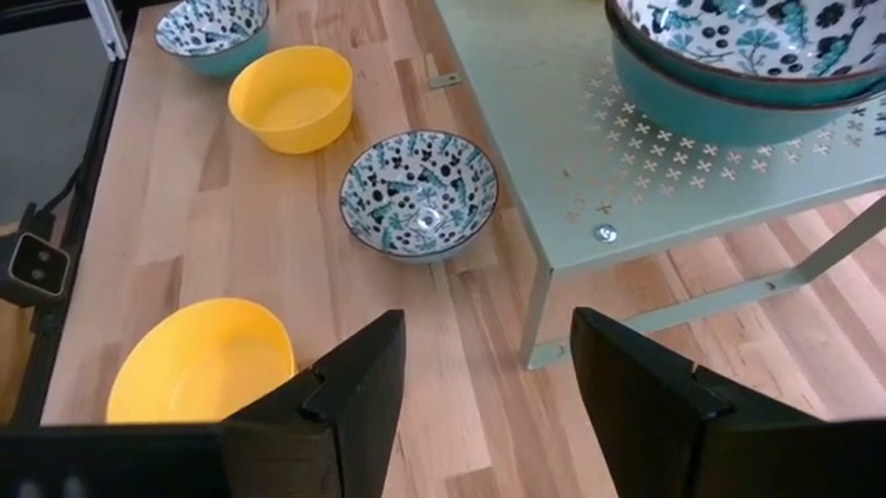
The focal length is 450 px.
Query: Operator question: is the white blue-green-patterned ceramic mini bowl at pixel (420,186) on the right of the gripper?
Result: no
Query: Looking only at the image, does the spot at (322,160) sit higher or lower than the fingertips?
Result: higher
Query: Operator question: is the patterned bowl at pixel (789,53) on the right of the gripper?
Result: yes
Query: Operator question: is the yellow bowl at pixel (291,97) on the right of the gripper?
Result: no
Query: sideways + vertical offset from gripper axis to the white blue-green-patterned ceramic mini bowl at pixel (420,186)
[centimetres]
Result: 3.7 cm to the left, 2.9 cm down
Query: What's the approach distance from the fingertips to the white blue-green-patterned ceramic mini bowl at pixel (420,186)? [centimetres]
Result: 28.9 cm
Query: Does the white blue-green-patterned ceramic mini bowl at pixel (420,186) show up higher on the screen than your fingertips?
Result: yes
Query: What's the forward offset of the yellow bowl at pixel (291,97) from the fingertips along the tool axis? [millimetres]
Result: 406 mm
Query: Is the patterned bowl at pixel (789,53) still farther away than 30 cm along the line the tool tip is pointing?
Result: no
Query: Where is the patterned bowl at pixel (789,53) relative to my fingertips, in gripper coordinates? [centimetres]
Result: 14.9 cm to the right, 6.9 cm up, 13.3 cm forward
